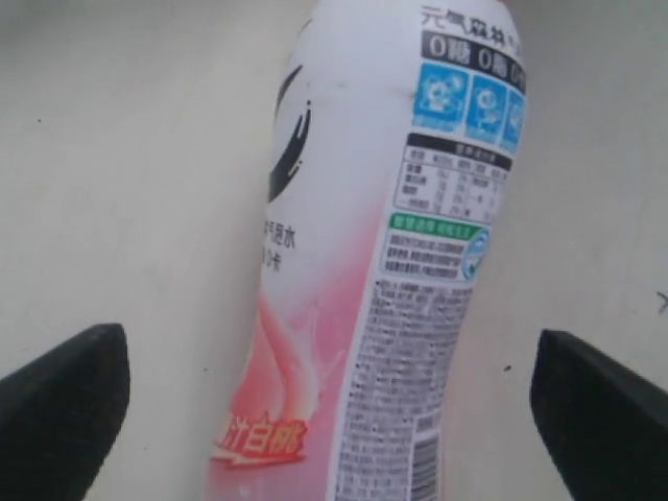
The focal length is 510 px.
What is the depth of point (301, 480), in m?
0.119
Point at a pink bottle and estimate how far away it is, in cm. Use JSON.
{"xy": [356, 261], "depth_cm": 11.9}
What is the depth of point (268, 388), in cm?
12.8
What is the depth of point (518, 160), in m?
0.175
